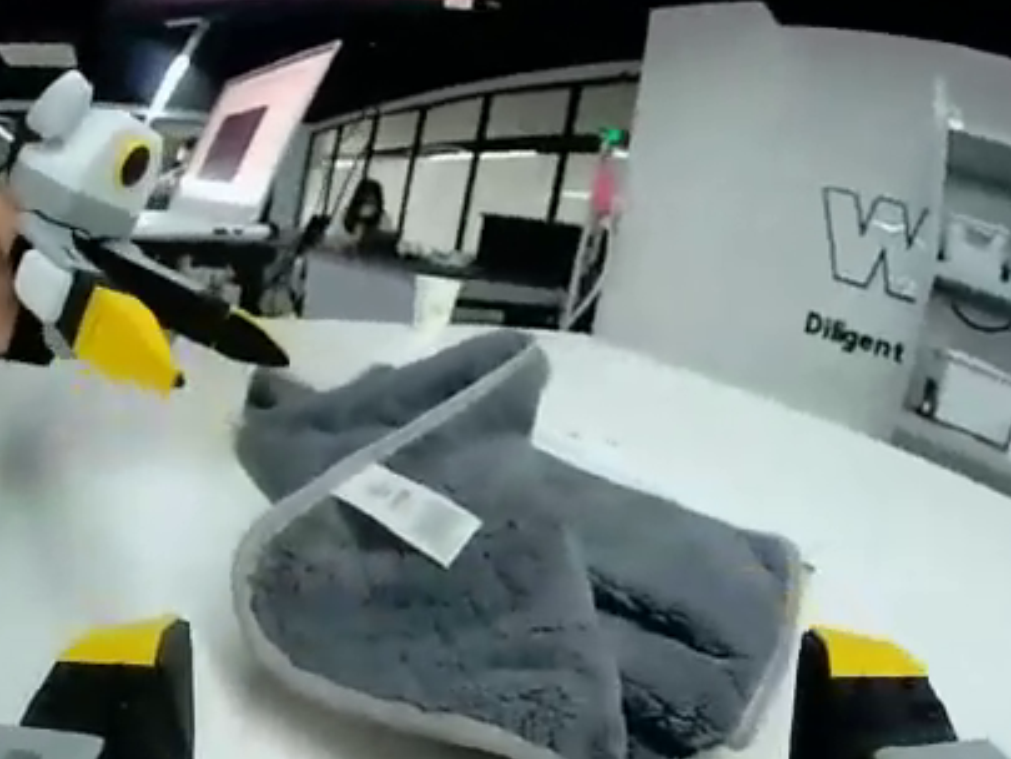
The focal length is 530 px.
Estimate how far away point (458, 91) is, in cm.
454.2
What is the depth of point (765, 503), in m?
0.376
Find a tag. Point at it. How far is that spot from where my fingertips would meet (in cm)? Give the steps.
Where the fingertips would meet: at (523, 607), depth ≈ 12.8 cm
Tag: at (430, 520), depth ≈ 20.0 cm
Forward = object depth − fingertip depth = 20.0 − 12.8 = 7.2 cm
Right of the fingertips ≈ -3.0 cm
Down from the fingertips ≈ -0.5 cm
Distance = √(forward² + right² + down²) = √(7.2² + (-3.0)² + (-0.5)²) = 7.8 cm
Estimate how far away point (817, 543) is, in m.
0.317
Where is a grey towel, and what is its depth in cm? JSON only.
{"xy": [595, 642], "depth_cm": 15.3}
